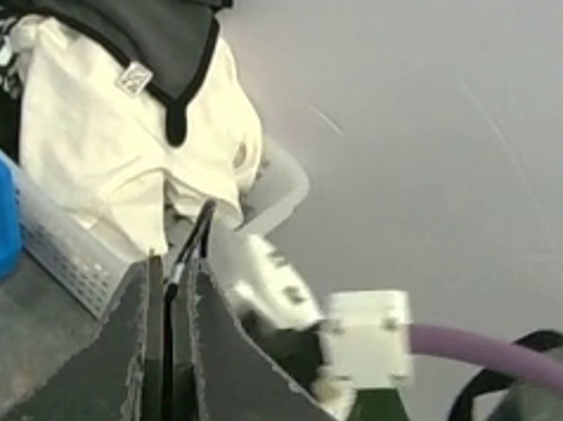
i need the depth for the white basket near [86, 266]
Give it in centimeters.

76.5 cm

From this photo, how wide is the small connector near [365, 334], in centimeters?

2.2 cm

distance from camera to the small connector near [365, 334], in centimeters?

23.2 cm

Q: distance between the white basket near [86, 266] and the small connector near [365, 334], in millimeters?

549 mm

